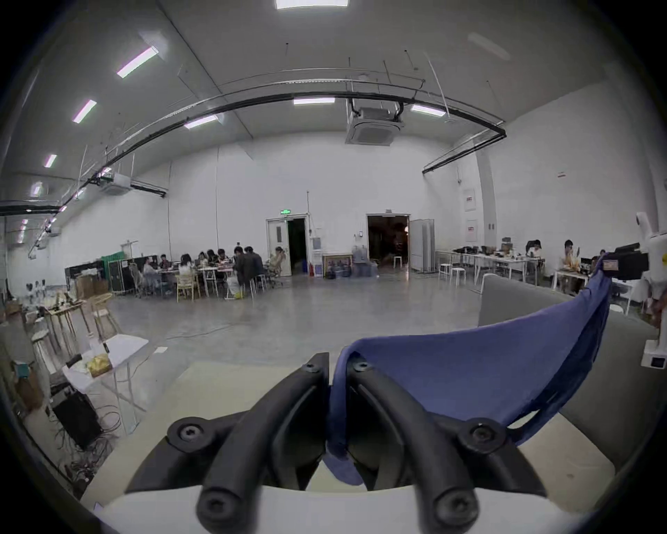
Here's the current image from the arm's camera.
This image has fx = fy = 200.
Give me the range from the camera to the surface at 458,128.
5191 mm
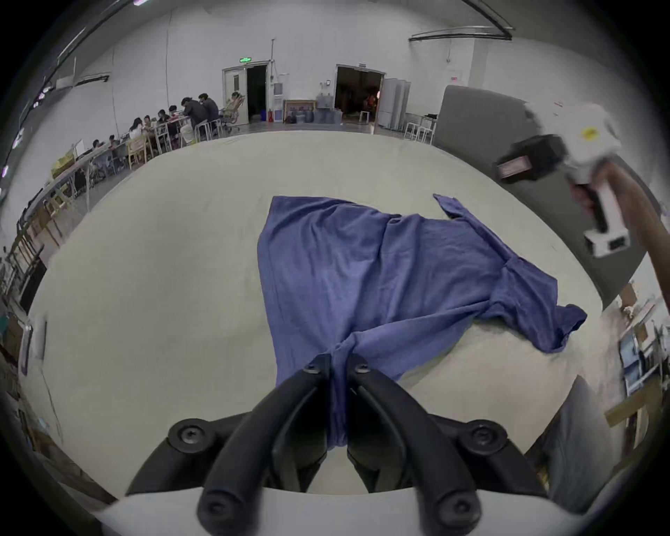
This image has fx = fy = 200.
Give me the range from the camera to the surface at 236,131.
3977 mm
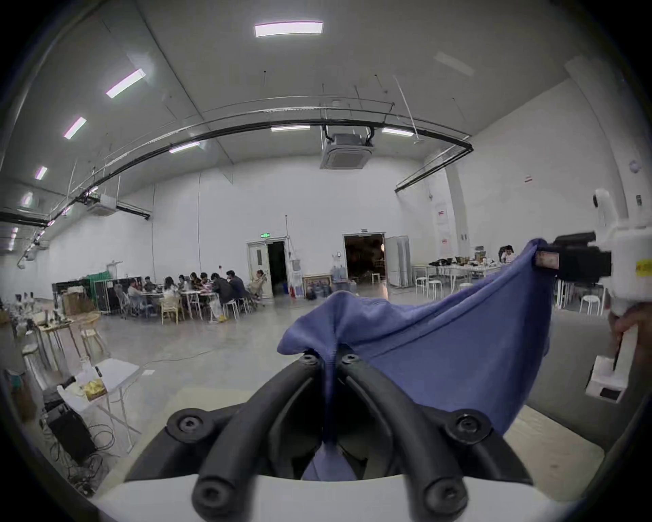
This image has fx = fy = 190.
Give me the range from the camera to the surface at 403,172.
7347 mm
